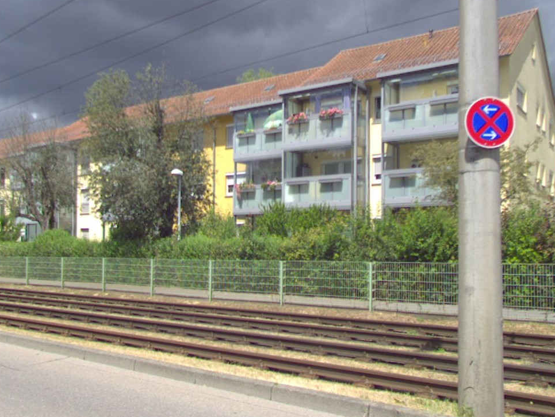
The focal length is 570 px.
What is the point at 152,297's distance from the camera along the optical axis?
17.6 meters

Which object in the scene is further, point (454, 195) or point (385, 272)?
point (454, 195)

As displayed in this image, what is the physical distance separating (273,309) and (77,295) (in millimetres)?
8281

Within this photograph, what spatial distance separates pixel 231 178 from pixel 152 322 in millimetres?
19284

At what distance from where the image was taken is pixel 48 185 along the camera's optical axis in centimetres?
2781

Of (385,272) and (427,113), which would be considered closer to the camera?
(385,272)

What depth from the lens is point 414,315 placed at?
12.7m

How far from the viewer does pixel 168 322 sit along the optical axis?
12439 mm

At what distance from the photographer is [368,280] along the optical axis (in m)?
13.3

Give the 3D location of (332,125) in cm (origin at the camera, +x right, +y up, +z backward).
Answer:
(227, 341, -2477)

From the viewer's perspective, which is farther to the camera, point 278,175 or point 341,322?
point 278,175

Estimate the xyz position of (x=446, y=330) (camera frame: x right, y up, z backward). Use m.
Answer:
(3.07, -2.17, -10.79)

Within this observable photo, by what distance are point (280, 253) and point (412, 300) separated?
418 cm

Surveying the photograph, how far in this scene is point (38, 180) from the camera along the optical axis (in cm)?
2927

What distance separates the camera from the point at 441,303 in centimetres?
1467

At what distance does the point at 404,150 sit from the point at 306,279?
10.0 m

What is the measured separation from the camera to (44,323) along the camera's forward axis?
1218 centimetres

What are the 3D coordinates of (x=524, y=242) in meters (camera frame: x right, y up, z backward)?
(5.58, -0.78, -13.66)

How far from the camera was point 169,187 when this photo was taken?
69.6ft

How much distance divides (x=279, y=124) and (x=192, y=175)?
7.73m

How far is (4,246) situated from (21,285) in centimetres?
714

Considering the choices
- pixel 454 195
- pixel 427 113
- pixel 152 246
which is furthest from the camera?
pixel 427 113

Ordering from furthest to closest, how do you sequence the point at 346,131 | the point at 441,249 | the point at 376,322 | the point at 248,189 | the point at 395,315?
the point at 248,189 > the point at 346,131 > the point at 441,249 > the point at 395,315 > the point at 376,322
